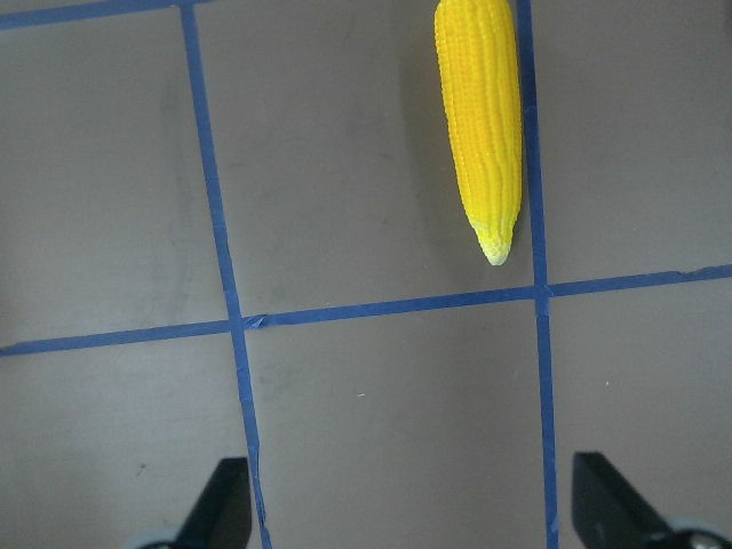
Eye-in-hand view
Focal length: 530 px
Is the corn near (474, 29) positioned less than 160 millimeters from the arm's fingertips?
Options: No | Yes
No

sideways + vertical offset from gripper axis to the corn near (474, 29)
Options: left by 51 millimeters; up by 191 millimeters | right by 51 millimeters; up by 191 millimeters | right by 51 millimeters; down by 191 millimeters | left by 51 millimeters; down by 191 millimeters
right by 51 millimeters; up by 191 millimeters

